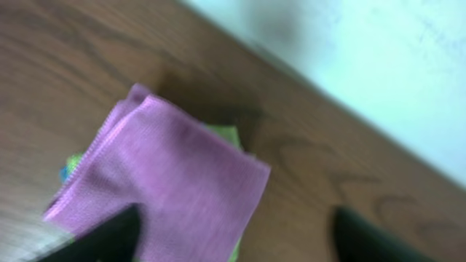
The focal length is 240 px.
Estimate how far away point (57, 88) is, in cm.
25.3
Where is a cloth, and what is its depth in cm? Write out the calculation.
Pixel: (157, 163)
Edge pixels: (88, 149), (236, 241)
Span in pixels = √((236 − 88)² + (241 − 149)²) = 174 px
Actual span ≈ 14.0 cm
Distance = focal length × actual span / span in pixels = 240 × 14.0 / 174 = 19.3 cm
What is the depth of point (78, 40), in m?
0.26
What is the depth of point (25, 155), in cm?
24.0
